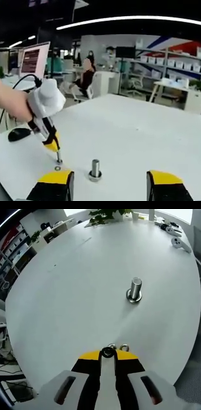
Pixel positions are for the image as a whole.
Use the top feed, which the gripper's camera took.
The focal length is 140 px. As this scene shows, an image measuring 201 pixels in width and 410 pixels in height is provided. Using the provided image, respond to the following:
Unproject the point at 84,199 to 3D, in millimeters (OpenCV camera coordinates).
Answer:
(-41, 233, 260)

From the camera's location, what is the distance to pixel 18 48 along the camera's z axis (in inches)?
167.33

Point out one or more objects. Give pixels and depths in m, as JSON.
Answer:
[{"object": "stud", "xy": [95, 168], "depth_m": 0.319}]

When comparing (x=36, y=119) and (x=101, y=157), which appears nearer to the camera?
(x=36, y=119)

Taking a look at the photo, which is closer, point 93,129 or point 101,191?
point 101,191

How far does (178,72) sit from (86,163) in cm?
506.6

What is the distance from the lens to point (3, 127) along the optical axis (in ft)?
5.60

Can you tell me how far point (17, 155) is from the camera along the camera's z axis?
38.3 centimetres

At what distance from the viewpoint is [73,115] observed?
2.502ft

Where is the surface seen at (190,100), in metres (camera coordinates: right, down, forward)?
(1.850, -0.036, 2.365)

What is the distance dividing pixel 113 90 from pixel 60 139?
12.373 ft

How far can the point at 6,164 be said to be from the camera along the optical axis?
32.8cm

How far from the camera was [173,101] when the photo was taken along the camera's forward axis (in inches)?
152.71

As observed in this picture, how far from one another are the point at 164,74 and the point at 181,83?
1997 mm

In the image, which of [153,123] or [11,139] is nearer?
[11,139]

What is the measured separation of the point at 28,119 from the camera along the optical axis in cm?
27.3

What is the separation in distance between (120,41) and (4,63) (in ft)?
15.96

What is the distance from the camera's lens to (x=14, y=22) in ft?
10.20
